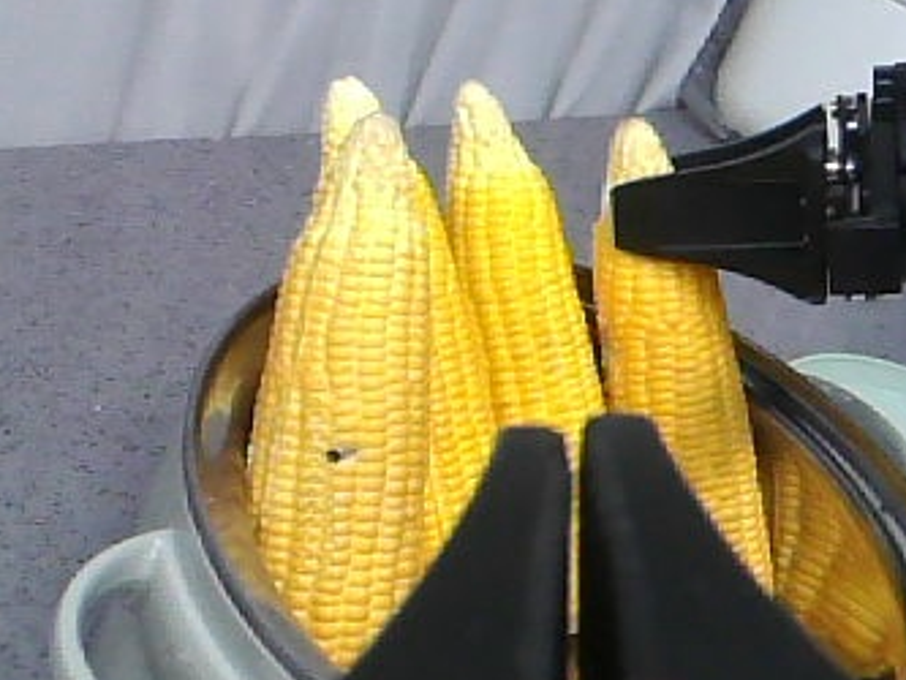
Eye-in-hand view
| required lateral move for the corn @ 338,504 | Left |
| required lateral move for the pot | Left |
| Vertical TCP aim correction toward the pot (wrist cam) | Down |
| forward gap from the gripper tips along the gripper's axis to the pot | 0.155 m |
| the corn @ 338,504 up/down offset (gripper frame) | Down by 0.141 m |
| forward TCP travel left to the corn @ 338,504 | 0.203 m |
